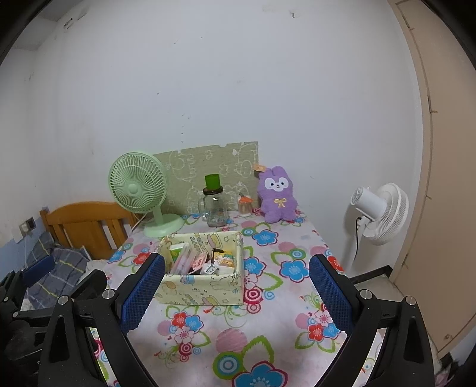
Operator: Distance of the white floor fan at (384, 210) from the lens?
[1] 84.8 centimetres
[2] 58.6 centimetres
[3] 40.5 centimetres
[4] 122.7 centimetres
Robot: [2] 58.6 centimetres
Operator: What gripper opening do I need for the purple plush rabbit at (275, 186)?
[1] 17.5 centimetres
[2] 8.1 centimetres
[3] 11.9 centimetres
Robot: [3] 11.9 centimetres
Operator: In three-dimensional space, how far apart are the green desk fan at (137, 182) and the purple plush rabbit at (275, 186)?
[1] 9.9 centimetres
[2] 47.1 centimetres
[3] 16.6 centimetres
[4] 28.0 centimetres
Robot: [2] 47.1 centimetres
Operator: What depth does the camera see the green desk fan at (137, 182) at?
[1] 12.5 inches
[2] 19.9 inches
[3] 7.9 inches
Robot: [2] 19.9 inches
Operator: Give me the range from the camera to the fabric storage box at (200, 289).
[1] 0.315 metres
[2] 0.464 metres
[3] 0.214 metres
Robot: [1] 0.315 metres
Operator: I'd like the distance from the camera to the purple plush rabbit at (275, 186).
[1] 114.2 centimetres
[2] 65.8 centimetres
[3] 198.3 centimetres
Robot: [2] 65.8 centimetres
